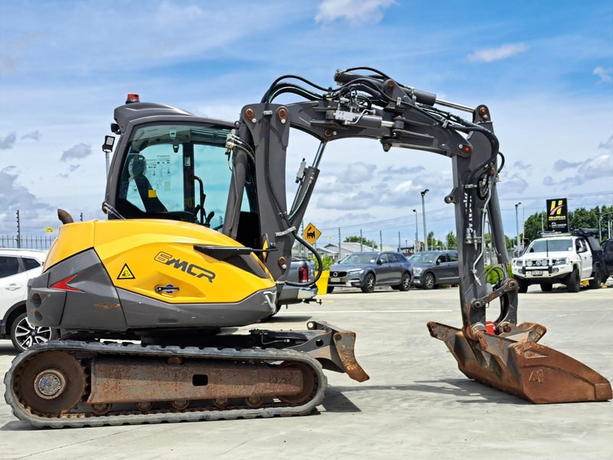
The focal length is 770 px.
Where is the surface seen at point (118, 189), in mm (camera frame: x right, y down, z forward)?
(-1998, -427, 8172)

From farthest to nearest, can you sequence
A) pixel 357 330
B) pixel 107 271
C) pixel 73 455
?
pixel 357 330 → pixel 107 271 → pixel 73 455

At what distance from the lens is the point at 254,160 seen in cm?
805

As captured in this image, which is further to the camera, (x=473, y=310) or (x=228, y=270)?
(x=473, y=310)

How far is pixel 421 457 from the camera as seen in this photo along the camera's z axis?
19.0 ft

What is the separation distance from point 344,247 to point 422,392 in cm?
6355

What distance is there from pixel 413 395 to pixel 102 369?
135 inches

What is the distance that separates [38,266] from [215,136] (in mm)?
5985

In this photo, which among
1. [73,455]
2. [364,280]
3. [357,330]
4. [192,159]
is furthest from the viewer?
[364,280]

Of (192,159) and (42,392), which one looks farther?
(192,159)

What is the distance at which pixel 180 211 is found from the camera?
816 cm

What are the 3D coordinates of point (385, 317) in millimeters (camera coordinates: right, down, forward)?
(1884, 2086, 18453)

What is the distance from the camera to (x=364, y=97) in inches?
333

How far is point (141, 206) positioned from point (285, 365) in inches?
90.3

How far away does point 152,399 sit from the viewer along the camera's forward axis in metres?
7.10

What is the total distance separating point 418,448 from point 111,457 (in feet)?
7.80

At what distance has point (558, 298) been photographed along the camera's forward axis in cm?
2434

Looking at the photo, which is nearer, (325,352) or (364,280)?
(325,352)

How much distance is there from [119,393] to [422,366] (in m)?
4.97

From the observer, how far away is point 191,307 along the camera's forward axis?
7.08 meters

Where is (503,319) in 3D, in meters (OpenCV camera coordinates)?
(2.31, 1.05, 9.02)

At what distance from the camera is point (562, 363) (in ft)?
25.5

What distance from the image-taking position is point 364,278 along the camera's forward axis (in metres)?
29.3
